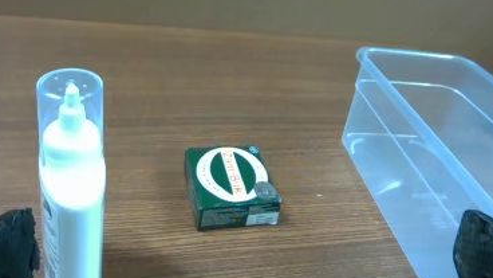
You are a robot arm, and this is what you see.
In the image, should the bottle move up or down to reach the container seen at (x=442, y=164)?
Down
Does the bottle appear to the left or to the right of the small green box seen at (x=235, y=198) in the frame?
Left
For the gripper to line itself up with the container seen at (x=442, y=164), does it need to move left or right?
Right
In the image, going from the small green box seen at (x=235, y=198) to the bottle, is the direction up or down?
Up
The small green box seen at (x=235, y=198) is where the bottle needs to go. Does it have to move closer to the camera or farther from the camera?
Farther
